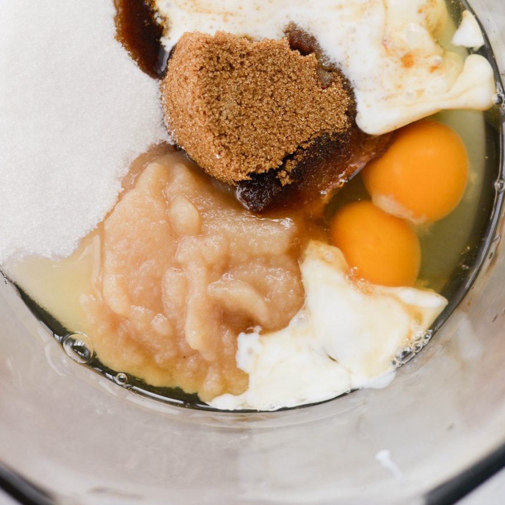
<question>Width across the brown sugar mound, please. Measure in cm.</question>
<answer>5.8 centimeters.</answer>
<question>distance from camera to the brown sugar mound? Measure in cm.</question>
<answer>37.2 centimeters.</answer>
